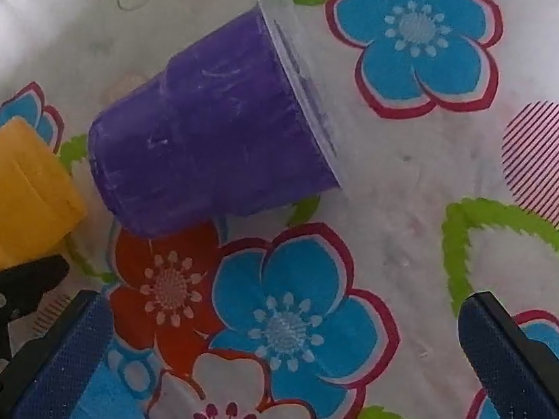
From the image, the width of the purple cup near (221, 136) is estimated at 2 in.
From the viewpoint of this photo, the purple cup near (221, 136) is 4 in away.
